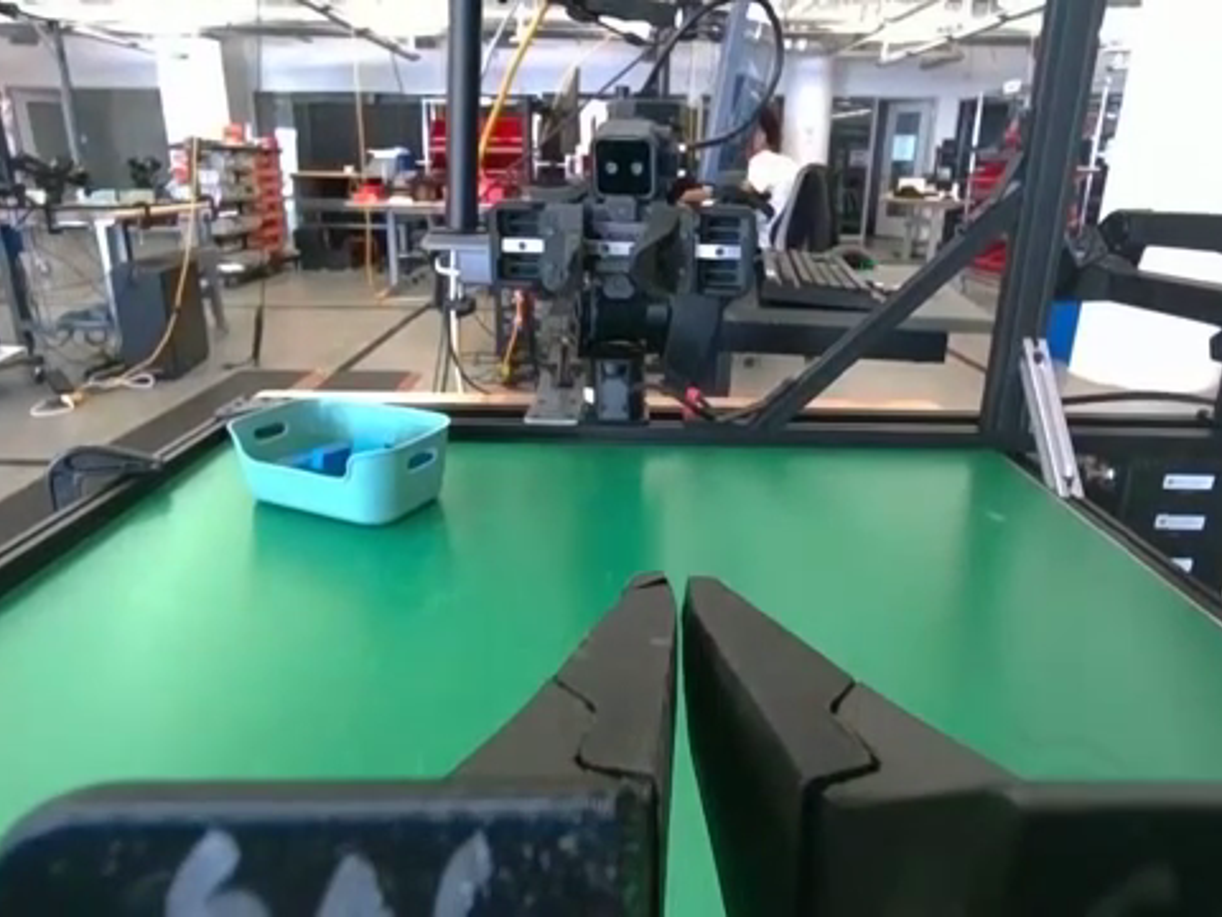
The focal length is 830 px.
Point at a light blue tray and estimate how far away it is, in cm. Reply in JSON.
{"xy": [385, 485], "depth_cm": 57.7}
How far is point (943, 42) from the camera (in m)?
4.418
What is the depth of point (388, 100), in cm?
506.7
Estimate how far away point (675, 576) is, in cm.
51.6
